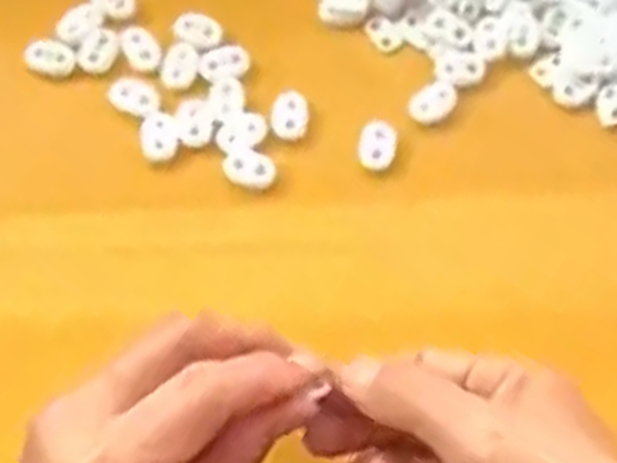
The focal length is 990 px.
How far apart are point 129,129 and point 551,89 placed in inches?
7.39

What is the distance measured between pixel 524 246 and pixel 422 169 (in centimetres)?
5.6

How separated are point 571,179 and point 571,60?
0.189 ft

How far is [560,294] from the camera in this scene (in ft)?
1.367

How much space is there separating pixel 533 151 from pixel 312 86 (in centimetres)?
10.2

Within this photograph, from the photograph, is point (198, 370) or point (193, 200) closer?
point (198, 370)

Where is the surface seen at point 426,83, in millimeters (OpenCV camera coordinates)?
(53, -66, 450)

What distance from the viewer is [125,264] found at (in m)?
0.427

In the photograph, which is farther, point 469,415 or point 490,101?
point 490,101

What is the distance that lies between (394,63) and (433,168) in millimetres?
55

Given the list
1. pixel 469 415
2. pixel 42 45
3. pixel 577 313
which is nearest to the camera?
pixel 469 415

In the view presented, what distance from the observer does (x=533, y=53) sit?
0.452 metres

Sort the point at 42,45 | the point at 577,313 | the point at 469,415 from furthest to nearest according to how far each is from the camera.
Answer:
the point at 42,45 → the point at 577,313 → the point at 469,415

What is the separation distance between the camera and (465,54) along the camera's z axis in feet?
1.487

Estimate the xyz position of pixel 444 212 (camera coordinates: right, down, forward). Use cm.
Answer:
(5.9, -0.8, 43.0)

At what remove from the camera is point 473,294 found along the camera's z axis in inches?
16.56

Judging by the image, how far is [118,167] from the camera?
0.439 m

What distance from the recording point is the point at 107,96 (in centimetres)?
45.0

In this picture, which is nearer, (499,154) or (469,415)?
(469,415)

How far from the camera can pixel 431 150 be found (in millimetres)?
438

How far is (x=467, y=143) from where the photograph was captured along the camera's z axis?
0.438 meters

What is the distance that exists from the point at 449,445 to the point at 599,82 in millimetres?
215

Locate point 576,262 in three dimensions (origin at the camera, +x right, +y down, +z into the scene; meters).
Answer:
(0.114, 0.013, 0.419)
